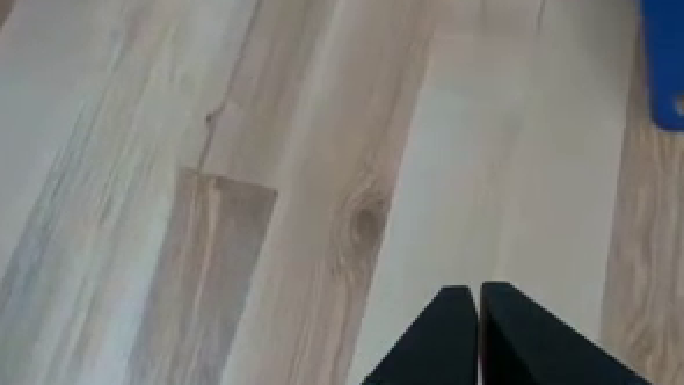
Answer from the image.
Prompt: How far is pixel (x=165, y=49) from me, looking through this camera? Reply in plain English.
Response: Measured from the camera, pixel (x=165, y=49) is 31.7 centimeters away.

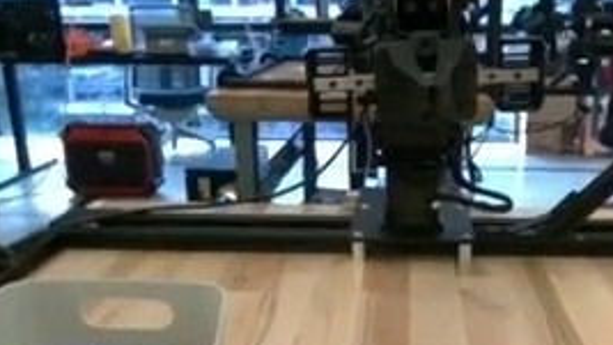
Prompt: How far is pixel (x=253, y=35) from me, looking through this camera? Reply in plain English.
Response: Measured from the camera, pixel (x=253, y=35) is 391.1 centimeters away.

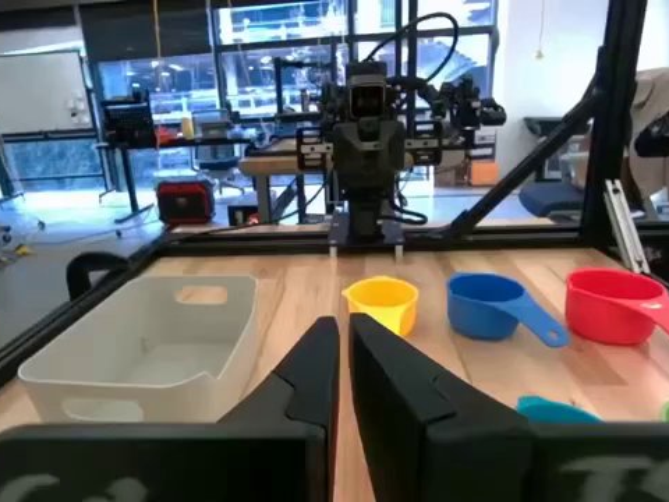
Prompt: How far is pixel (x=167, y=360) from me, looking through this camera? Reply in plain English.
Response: Measured from the camera, pixel (x=167, y=360) is 43.6 centimeters away.

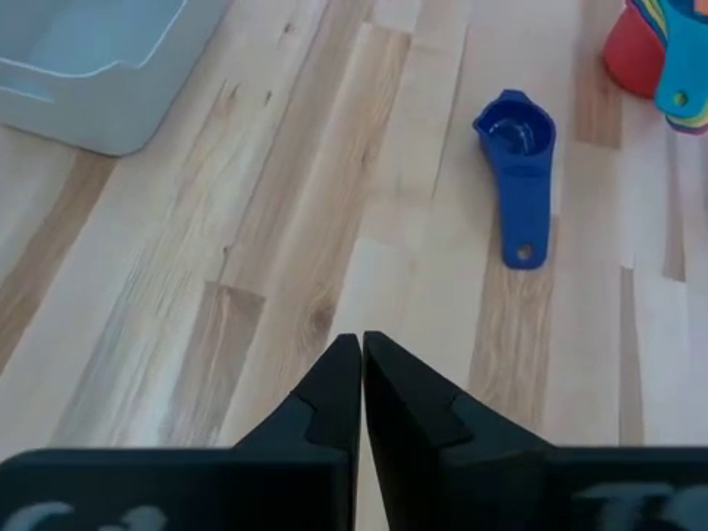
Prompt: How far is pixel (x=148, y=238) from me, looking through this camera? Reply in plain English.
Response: Measured from the camera, pixel (x=148, y=238) is 30.0 centimeters away.

